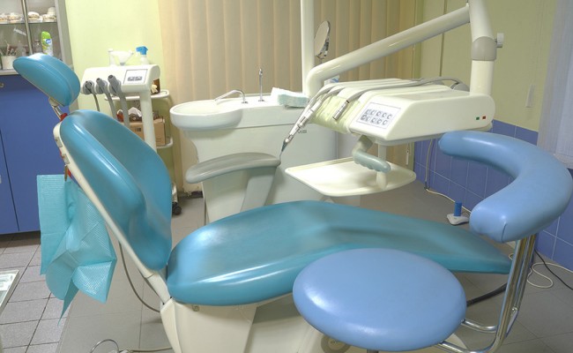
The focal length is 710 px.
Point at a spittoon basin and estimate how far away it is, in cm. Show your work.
Position in the image: (228, 113)
Opposite edges: (171, 116), (301, 109)
Size in the image = sqrt((301 - 171)**2 + (116 - 109)**2) = 130 px
Physical size ~ 54.2 cm
Depth = focal length * physical size / size in the image = 710 * 54.2 / 130 = 296.0 cm
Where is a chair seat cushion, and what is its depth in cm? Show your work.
Position in the image: (304, 241)
Opposite edges: (169, 262), (500, 251)
Size in the image = sqrt((500 - 169)**2 + (262 - 251)**2) = 331 px
Physical size ~ 112.8 cm
Depth = focal length * physical size / size in the image = 710 * 112.8 / 331 = 242.0 cm
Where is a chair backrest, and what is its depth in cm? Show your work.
Position in the image: (111, 165)
Opposite edges: (35, 54), (167, 259)
Size in the image = sqrt((167 - 35)**2 + (259 - 54)**2) = 244 px
Physical size ~ 74.3 cm
Depth = focal length * physical size / size in the image = 710 * 74.3 / 244 = 216.2 cm
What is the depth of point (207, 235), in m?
2.551
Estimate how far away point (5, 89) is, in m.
3.760
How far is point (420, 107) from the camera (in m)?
2.030
